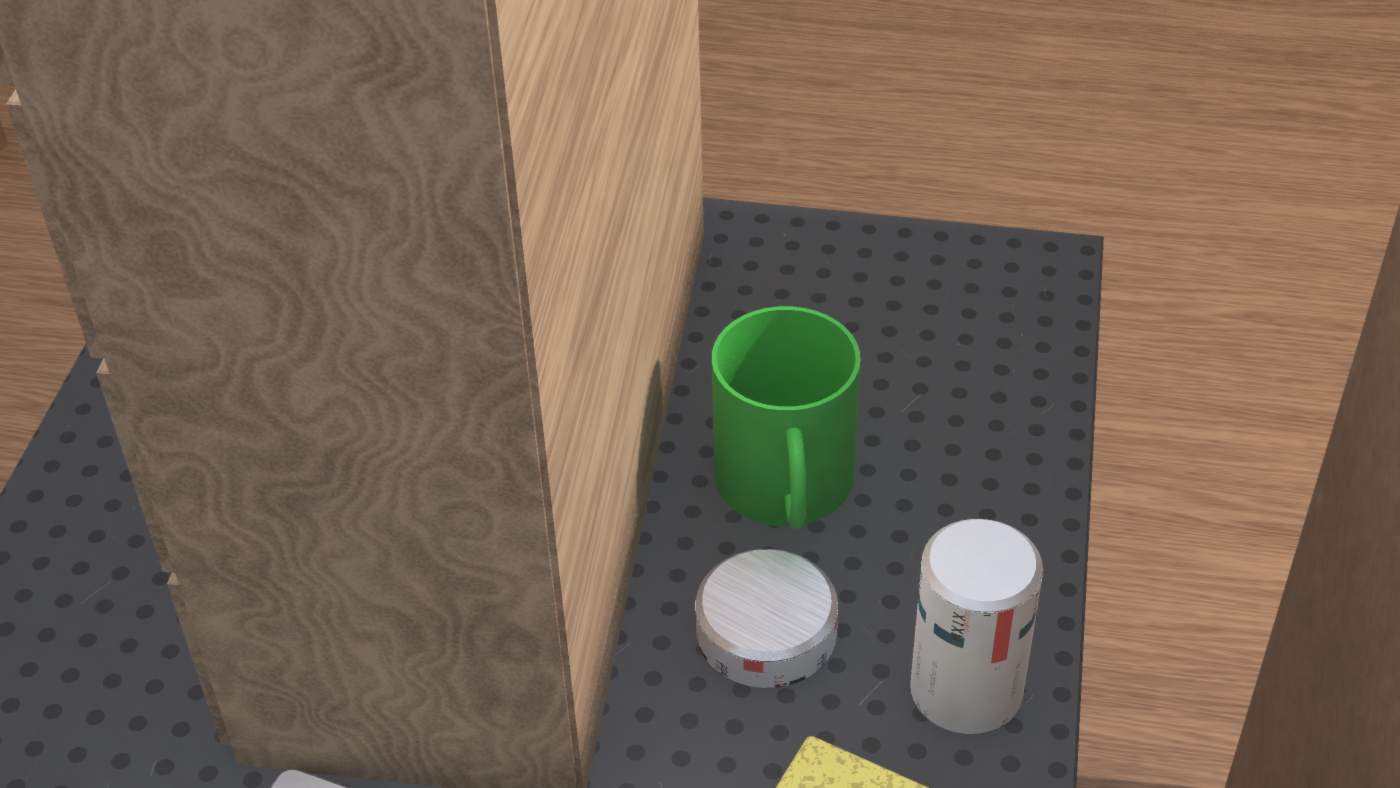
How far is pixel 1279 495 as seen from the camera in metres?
2.20

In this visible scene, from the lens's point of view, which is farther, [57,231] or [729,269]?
[729,269]

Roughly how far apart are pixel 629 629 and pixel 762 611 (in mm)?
89

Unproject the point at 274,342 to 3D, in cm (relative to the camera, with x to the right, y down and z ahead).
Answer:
(-19.1, -2.3, 88.4)

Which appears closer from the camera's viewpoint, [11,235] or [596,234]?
[596,234]

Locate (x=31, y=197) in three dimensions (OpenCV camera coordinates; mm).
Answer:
(-884, -260, 2610)

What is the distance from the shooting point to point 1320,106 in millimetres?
2690

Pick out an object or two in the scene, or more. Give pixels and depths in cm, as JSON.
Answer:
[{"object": "mug", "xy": [778, 443], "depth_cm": 120.6}]

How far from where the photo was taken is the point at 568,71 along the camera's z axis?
0.89 metres

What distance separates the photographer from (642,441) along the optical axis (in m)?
1.23

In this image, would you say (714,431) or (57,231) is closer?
(57,231)

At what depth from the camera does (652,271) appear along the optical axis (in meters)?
1.21

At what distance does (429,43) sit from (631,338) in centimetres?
41.3

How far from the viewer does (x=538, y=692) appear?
1048 millimetres

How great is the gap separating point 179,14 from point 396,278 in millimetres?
147

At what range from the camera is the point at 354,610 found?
3.344 ft

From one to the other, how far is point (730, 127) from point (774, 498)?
59.23 inches

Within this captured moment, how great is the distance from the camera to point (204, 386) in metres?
0.91
